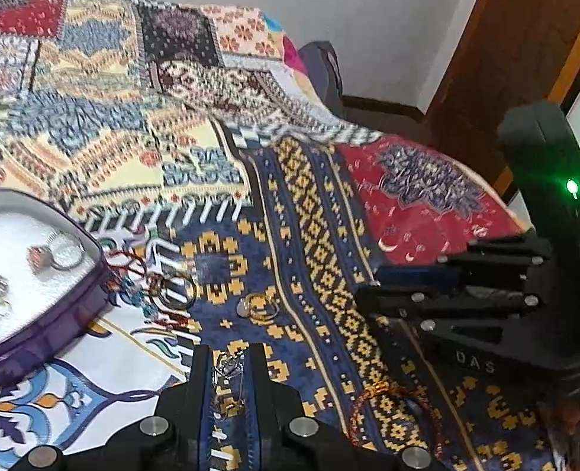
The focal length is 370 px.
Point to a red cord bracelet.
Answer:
(384, 405)

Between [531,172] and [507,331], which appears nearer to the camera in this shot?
[531,172]

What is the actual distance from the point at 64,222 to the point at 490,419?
0.257 meters

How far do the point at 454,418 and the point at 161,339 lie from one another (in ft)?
0.554

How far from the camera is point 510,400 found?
6.62 inches

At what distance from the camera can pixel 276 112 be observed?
517 mm

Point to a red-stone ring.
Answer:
(52,257)

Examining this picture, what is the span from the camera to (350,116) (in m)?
1.861

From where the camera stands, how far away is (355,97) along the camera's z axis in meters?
1.940

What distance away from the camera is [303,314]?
0.210 meters

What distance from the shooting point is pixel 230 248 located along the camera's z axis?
0.214m

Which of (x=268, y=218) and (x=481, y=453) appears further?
(x=268, y=218)

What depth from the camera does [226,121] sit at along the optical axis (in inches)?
11.91

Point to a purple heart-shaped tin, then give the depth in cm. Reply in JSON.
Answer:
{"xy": [41, 325], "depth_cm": 12.0}

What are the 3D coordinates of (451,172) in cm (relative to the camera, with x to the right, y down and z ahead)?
(16.0, -6.3, 32.9)

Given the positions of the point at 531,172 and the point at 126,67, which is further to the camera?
the point at 126,67

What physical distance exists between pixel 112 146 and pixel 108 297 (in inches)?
4.17

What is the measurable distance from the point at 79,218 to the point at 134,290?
57mm

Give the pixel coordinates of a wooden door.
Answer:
[544,2]

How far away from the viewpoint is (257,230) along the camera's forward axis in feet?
0.747

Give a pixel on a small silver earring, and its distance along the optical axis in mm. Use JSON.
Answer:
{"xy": [230, 370], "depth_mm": 165}

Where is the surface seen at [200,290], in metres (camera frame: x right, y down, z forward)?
(-0.050, 0.031, 0.198)
